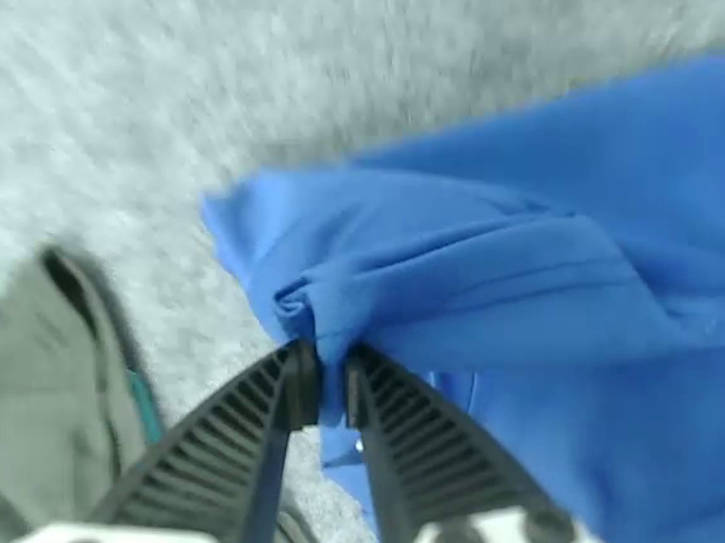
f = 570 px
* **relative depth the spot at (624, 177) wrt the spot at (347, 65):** -31 millimetres
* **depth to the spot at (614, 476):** 190 millimetres
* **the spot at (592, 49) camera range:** 202 millimetres
